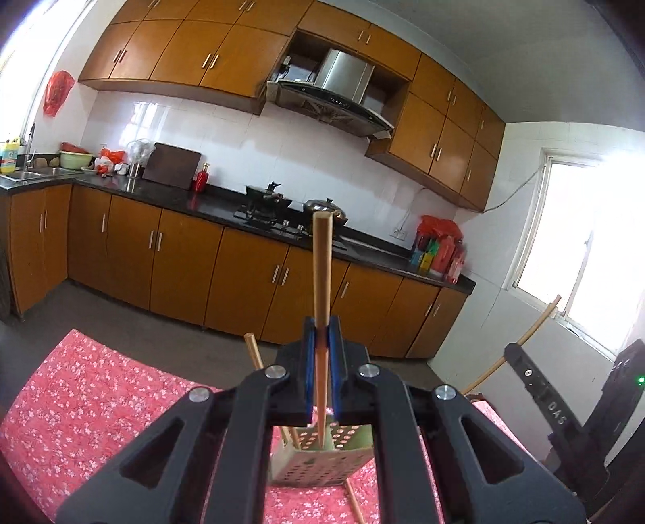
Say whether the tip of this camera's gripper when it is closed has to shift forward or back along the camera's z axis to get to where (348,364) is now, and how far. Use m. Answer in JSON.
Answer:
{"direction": "back", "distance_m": 0.044}

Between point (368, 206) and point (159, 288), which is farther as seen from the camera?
point (368, 206)

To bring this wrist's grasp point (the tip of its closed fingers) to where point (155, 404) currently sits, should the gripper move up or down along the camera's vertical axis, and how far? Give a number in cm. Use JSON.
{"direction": "down", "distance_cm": 21.2}

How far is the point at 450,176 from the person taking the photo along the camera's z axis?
169.2 cm

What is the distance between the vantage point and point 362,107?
1.29 m

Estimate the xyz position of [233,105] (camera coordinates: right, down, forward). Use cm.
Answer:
(-62.4, -112.2, 141.7)

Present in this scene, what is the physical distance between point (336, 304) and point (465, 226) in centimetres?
151.9

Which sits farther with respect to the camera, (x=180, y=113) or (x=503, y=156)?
(x=503, y=156)

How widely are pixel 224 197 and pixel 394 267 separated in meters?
1.31

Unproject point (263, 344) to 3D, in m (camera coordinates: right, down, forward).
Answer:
(-0.396, 0.548, 1.583)

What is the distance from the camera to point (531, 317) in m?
1.25

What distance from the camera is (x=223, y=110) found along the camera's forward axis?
1504 millimetres

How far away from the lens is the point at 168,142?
147.3cm

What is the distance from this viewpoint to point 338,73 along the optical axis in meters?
1.31

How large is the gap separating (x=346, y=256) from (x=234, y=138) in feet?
3.94

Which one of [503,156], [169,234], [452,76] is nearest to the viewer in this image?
[169,234]

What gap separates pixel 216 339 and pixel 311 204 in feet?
3.54

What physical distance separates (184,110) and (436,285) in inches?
93.05

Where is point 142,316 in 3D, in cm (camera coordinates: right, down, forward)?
(-116.3, 34.4, 128.1)

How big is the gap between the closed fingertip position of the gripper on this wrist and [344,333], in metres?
1.61

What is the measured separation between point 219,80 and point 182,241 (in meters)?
1.02

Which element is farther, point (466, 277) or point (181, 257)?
point (466, 277)

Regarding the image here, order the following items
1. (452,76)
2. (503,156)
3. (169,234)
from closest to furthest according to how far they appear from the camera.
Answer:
1. (169,234)
2. (452,76)
3. (503,156)

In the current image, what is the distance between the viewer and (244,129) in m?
1.60

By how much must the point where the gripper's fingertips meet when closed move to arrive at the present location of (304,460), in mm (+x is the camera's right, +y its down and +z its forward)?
(-22, 212, 106)

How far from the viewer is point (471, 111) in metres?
1.53

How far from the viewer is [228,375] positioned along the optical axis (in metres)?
1.21
